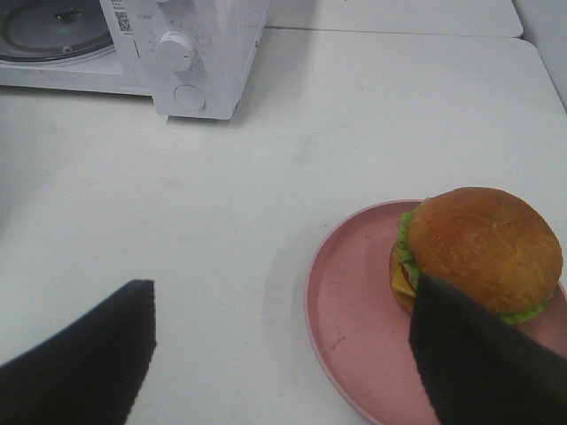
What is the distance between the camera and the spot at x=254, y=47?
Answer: 60.6 cm.
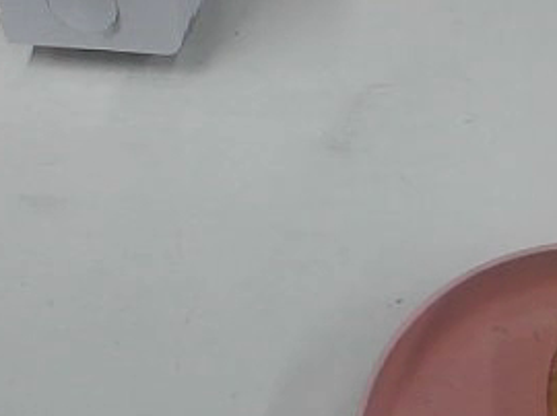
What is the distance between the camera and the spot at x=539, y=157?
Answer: 49.8 cm.
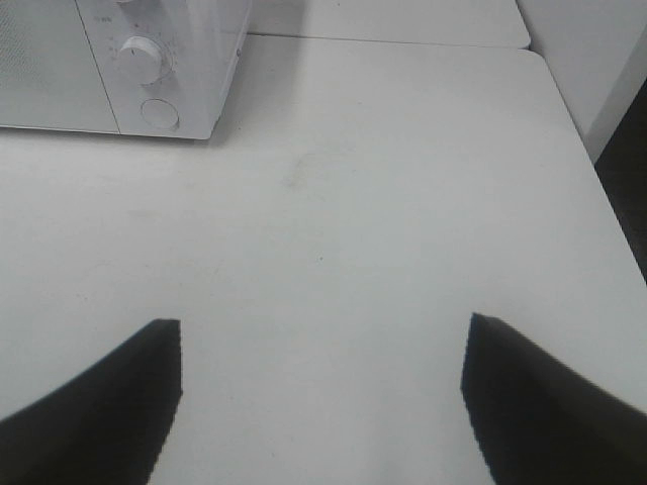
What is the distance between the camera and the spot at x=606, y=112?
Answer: 56.4 cm.
